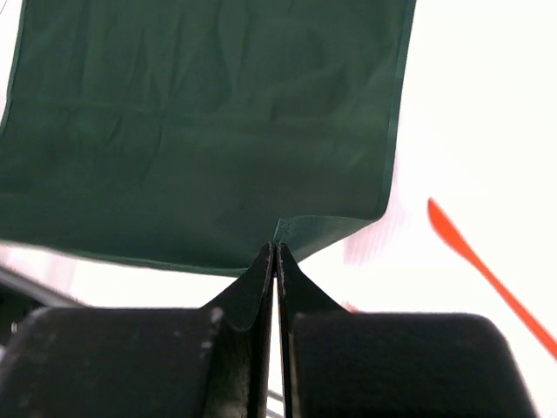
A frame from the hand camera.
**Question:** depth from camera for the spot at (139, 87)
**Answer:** I'd say 35.7 cm.

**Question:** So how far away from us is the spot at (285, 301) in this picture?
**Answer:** It's roughly 8.3 cm from the lens.

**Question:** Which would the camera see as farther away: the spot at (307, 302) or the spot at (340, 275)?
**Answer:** It's the spot at (340, 275).

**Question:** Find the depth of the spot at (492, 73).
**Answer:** The depth is 28.1 cm.

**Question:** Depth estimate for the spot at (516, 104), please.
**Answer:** Estimated at 27.5 cm.

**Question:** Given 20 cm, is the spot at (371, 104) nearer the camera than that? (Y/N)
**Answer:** N

